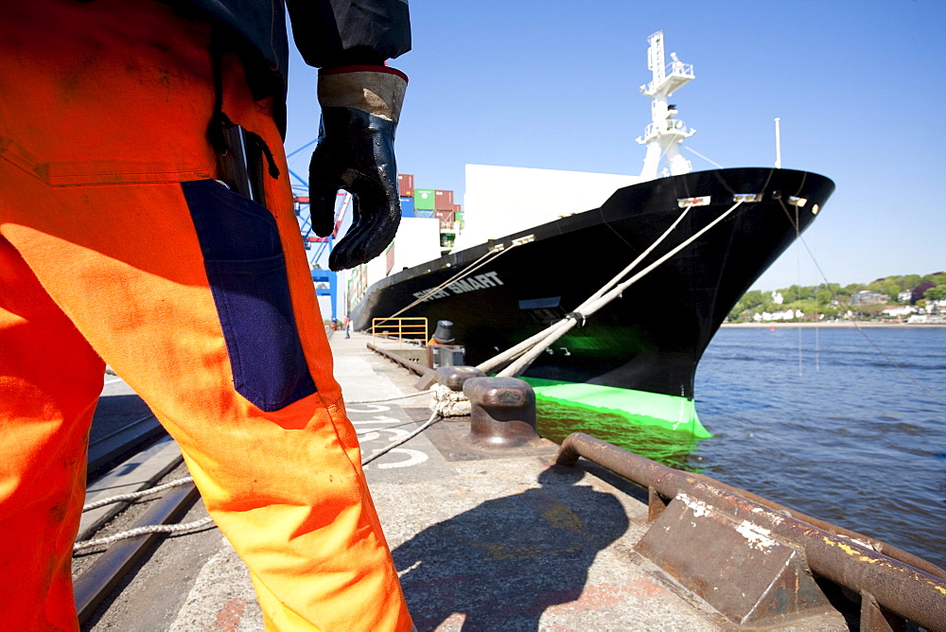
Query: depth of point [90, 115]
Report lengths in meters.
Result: About 1.099 m.
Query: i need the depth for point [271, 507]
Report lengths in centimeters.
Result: Roughly 119.2 cm.
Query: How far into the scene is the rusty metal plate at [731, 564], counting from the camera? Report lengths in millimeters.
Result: Close to 2232 mm.
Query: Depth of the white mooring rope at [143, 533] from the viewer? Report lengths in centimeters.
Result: The white mooring rope at [143, 533] sits about 267.0 cm away.
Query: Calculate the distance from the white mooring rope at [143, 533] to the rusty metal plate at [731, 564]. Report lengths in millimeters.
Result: About 2377 mm.
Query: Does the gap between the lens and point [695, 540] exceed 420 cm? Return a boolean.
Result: false
